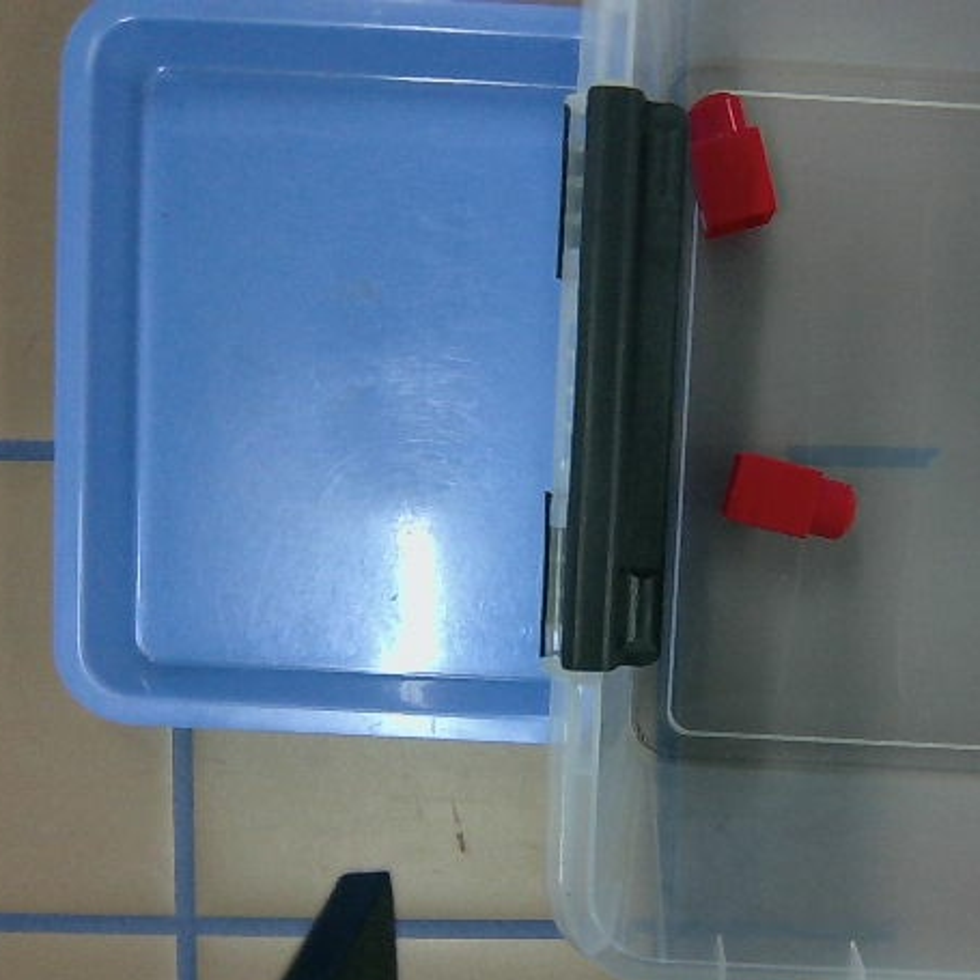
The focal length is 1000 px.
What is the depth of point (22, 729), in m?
0.494
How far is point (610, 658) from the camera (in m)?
0.313
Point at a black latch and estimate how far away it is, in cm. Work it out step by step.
Pixel: (619, 369)
Opposite edges: (611, 670), (643, 96)
Span in the image = sqrt((643 - 611)**2 + (670 - 96)**2) = 575 px
Real span ~ 17.9 cm
Distance from the camera = focal length * real span / span in the image = 1000 * 17.9 / 575 = 31.1 cm
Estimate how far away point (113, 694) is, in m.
0.466
